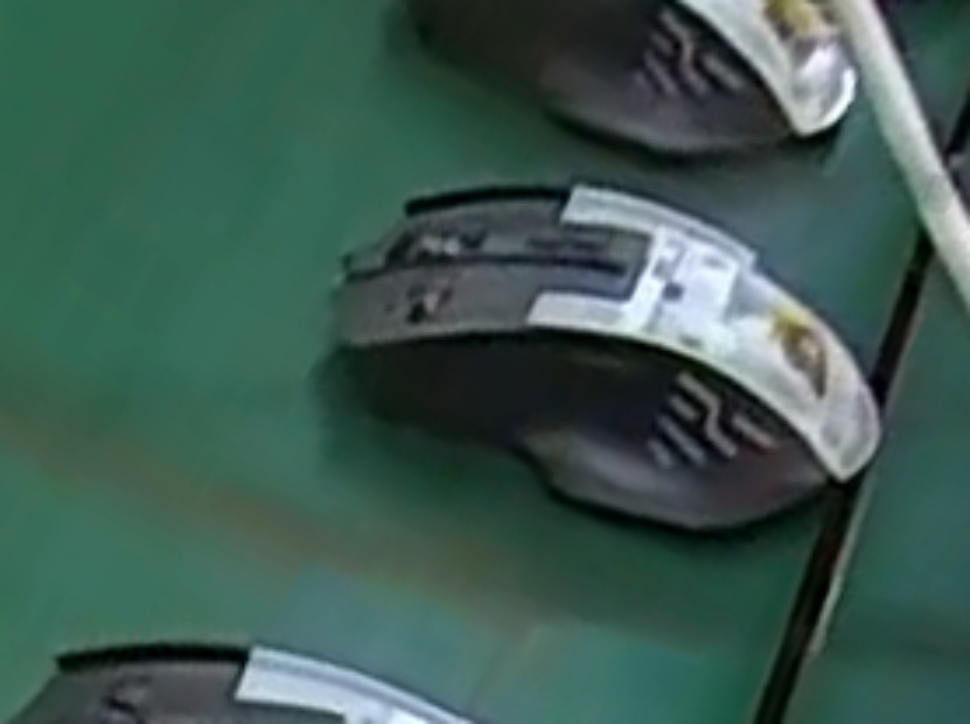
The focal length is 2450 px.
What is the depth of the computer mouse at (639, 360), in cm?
51.1
